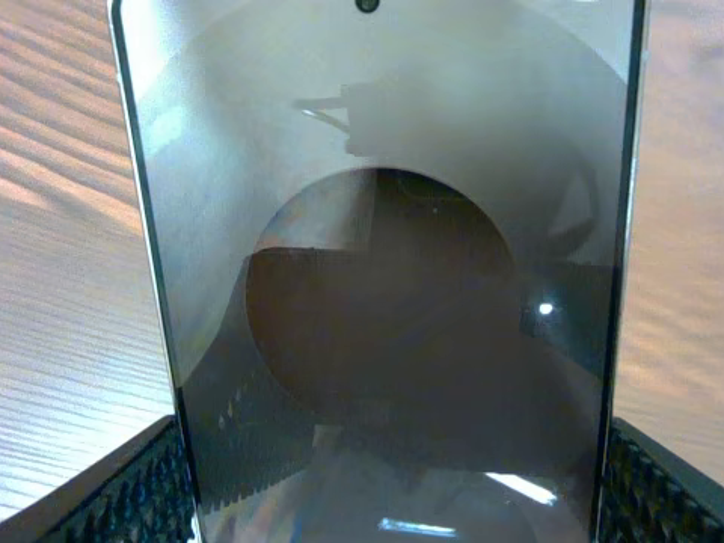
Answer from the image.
Query: what depth is point [130, 356] at
[mm] Return JSON.
Result: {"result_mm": 244}
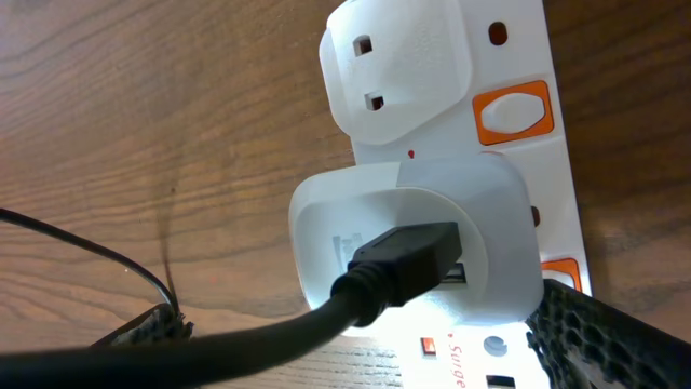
Query: what depth is the rounded white adapter at [505, 238] at
[mm] Return JSON.
Result: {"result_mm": 81}
